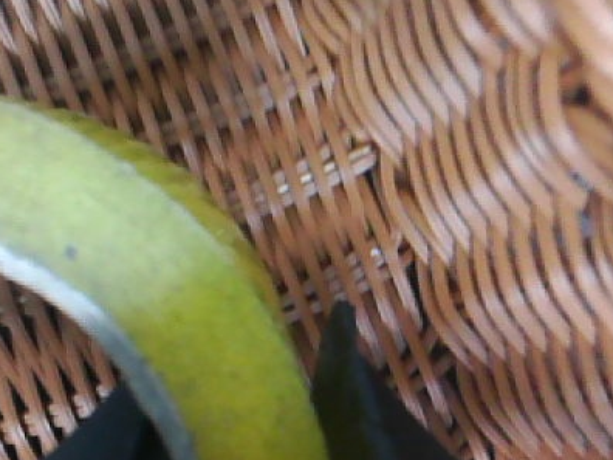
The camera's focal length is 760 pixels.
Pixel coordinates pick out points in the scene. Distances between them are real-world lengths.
- Straight-line distance, pixel <612, 10> to pixel <339, 242>? Roughly is fine. Answer in a sentence.
- I'd say 72mm.
- Give me the range from the camera to pixel <330, 445>. Roughly is fine. Tell me briefly.
- 105mm or so.
- how far away is pixel <339, 242> from the camera in this shot
Roughly is fine. Answer in a sentence.
- I'd say 158mm.
- Calculate the distance from pixel <154, 109> to pixel <330, 445>. Roughly is fine. Tell me briefly.
- Approximately 86mm.
- Depth-wise, pixel <431, 169> or pixel <612, 10>: which comes first? Answer in a sentence.
- Pixel <612, 10> is closest.
- Depth ordering question: pixel <146, 411> in front of pixel <154, 109> relative to the camera? Answer yes or no.
- yes
- please estimate depth for pixel <85, 355>
Roughly is fine. Answer in a sentence.
- I'd say 161mm.
- how far away is pixel <85, 355> from pixel <146, 411>
Roughly is fine. Tell me briefly.
- Best guess: 78mm.
